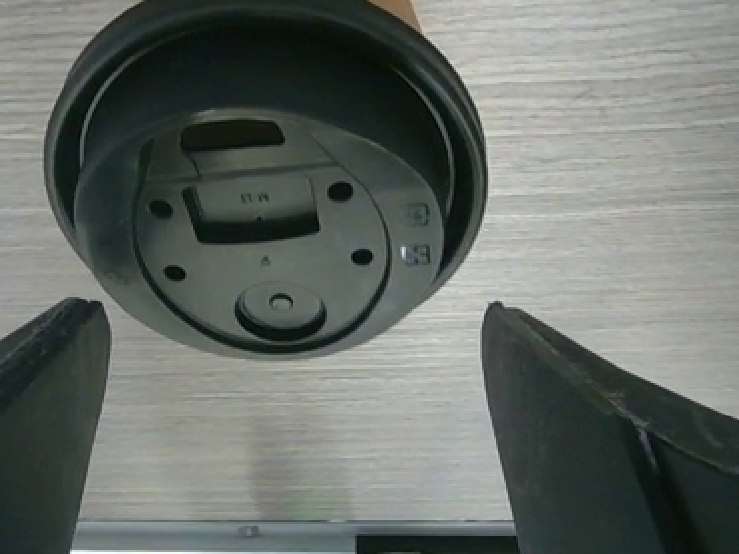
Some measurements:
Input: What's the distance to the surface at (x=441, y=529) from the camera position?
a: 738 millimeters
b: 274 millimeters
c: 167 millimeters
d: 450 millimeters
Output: d
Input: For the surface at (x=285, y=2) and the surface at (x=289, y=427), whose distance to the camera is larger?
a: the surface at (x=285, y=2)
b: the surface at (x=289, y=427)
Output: b
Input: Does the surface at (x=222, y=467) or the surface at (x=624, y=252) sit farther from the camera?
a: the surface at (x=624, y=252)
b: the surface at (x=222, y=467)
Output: b
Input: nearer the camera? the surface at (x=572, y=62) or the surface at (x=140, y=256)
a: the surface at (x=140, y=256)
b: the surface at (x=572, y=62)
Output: a
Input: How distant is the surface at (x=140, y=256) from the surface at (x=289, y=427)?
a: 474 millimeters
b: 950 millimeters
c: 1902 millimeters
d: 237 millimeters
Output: d
